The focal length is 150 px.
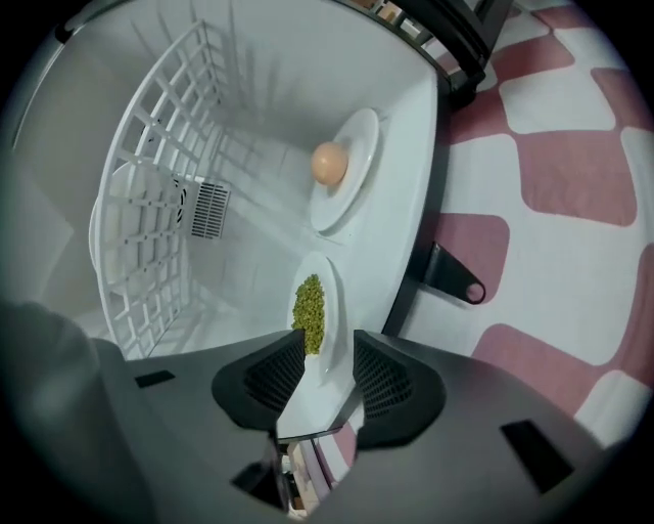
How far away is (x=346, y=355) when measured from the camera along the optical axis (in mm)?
125

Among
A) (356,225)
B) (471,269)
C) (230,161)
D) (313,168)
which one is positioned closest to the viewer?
(471,269)

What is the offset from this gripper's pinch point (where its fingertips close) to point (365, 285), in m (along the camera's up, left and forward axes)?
(0.033, -0.036, 0.010)

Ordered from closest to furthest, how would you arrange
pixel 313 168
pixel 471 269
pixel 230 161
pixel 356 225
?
1. pixel 471 269
2. pixel 356 225
3. pixel 313 168
4. pixel 230 161

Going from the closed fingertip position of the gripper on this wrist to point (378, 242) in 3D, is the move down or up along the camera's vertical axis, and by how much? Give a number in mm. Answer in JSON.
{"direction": "up", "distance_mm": 66}

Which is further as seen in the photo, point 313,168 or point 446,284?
point 313,168

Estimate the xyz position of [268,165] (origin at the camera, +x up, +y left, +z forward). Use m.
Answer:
(0.156, 0.097, 0.225)

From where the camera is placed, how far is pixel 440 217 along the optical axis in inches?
4.63

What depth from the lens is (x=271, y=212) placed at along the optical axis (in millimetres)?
246

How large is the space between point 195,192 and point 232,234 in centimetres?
9.3

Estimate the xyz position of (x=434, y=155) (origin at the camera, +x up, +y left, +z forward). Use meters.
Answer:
(0.072, -0.075, 0.083)

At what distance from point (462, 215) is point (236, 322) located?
350 millimetres

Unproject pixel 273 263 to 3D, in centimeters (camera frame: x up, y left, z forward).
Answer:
(-0.7, 9.5, 26.5)

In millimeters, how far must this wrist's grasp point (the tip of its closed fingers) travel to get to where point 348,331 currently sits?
30

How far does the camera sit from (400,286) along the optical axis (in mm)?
96

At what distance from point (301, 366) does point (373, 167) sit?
6.75 inches

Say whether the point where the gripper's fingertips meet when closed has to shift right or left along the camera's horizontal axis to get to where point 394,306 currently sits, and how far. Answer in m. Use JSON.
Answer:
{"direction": "right", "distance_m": 0.054}

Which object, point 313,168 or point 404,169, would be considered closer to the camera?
point 404,169

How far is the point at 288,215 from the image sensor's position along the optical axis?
256 mm

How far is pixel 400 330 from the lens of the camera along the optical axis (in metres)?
0.110

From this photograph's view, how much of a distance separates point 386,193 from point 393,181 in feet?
0.035

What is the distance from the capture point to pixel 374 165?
123mm

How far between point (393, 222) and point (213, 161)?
282mm

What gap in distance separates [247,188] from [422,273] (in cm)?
26.5

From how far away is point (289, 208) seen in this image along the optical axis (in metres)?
0.254

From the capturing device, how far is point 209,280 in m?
0.233

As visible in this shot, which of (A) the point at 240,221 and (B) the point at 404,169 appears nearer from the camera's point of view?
(B) the point at 404,169
